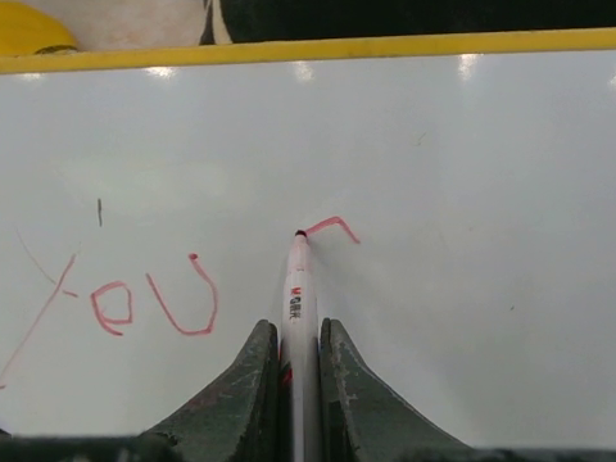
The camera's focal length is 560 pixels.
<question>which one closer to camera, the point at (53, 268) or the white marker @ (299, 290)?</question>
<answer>white marker @ (299, 290)</answer>
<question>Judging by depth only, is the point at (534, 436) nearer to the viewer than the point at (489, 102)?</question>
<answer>no</answer>
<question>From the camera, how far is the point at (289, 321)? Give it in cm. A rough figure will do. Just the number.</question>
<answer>14</answer>
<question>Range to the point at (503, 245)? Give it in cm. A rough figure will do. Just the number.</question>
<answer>19</answer>
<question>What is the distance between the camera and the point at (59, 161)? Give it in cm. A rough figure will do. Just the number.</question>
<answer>21</answer>
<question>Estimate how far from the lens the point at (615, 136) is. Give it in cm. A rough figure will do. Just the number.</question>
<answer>17</answer>
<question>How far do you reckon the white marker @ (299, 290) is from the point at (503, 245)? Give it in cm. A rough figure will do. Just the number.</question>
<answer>8</answer>
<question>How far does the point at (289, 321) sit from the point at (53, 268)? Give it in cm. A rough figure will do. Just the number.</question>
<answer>13</answer>
